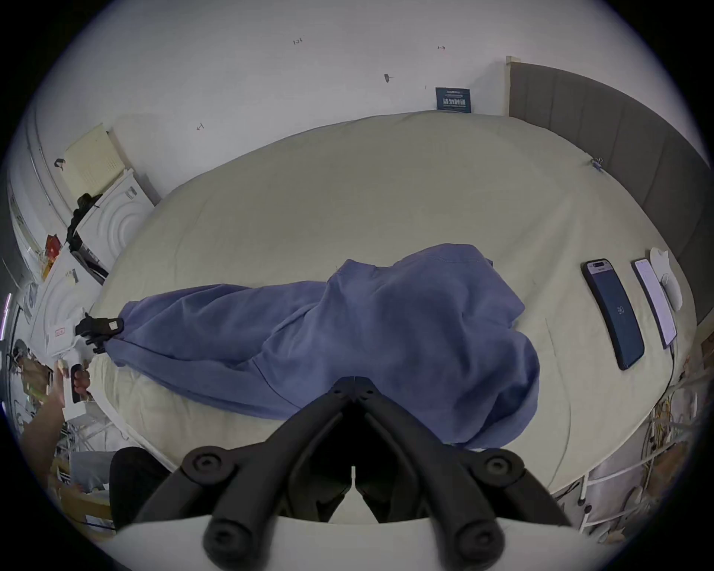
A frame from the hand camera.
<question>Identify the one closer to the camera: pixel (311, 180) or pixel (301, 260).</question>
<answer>pixel (301, 260)</answer>
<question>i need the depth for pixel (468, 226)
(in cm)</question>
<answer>24</answer>
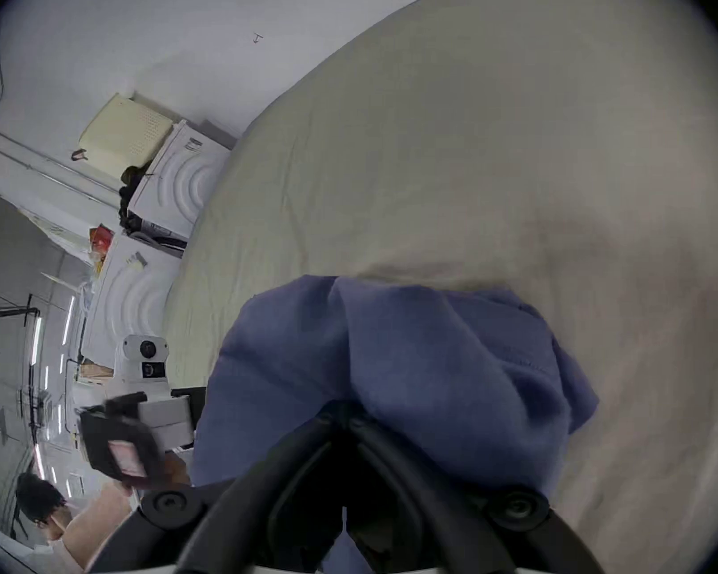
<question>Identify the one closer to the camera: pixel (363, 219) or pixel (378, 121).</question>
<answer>pixel (363, 219)</answer>
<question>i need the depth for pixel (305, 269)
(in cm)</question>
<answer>21</answer>
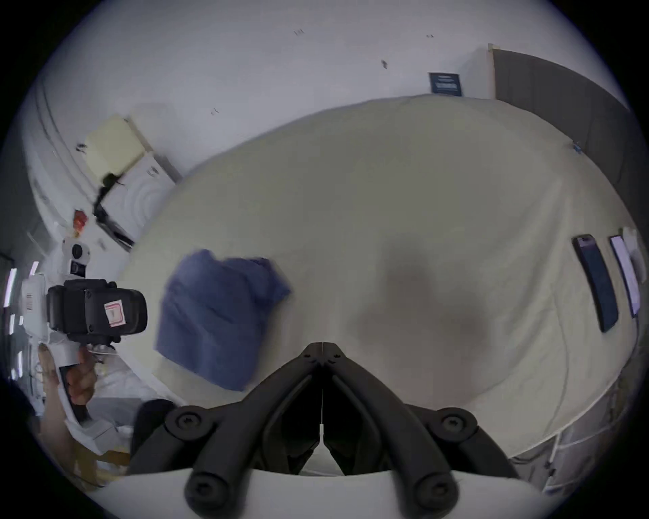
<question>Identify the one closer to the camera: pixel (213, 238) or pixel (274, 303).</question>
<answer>pixel (274, 303)</answer>
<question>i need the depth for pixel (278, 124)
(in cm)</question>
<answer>88</answer>
